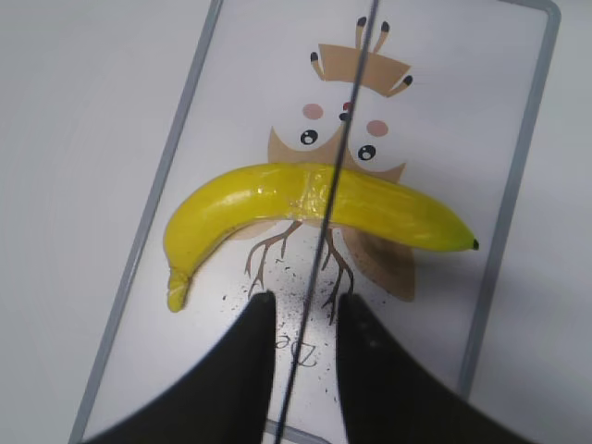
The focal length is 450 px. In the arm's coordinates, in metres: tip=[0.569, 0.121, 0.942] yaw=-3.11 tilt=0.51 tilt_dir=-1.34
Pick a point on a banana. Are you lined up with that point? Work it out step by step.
Banana: pixel (268, 191)
Going straight down, the gripper lands at: (331, 298)
Error right in the picture ≈ -0.035 m
Error up in the picture ≈ 0.061 m
Picture right, in the arm's axes = (cos(yaw), sin(yaw)) = (cos(-3.11), sin(-3.11)) = (-1.000, -0.032)
Picture up, in the arm's axes = (-sin(yaw), cos(yaw)) = (0.032, -1.000)
Move = error right * picture right + error up * picture up = -0.035 * (-1.000, -0.032) + 0.061 * (0.032, -1.000) = (0.037, -0.060) m
Goal = tip + move = (0.569, 0.121) + (0.037, -0.060) = (0.606, 0.061) m
Distance to move = sqrt(0.037^2 + (-0.060)^2) = 0.070 m
Lined up (within 0.02 m)? 0.070 >= 0.02, so no
